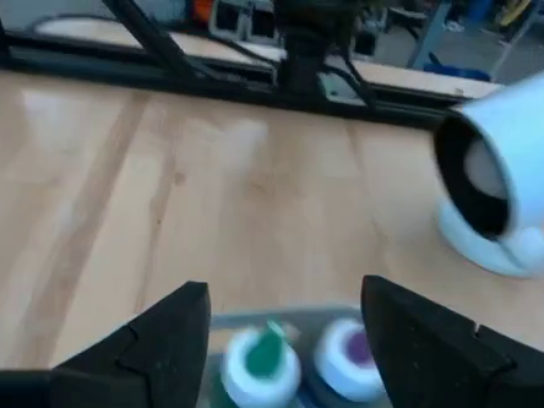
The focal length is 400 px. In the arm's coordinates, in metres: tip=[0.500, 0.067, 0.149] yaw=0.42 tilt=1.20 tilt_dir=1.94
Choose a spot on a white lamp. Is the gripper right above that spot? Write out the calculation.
White lamp: at (537, 145)
Where the gripper would land: (254, 398)
Error right in the picture ≈ 0.179 m
Error up in the picture ≈ 0.152 m
Picture right, in the arm's axes = (cos(yaw), sin(yaw)) = (cos(0.42), sin(0.42)) = (0.913, 0.408)
Picture up, in the arm's axes = (-sin(yaw), cos(yaw)) = (-0.408, 0.913)
Move = error right × picture right + error up × picture up = 0.179 × (0.913, 0.408) + 0.152 × (-0.408, 0.913) = (0.101, 0.212) m
New position = tip + move = (0.500, 0.067) + (0.101, 0.212) = (0.601, 0.279) m
Distance to move = √(0.101² + 0.212²) = 0.235 m
Lined up (within 0.02 m)? 0.235 ≥ 0.02, so no
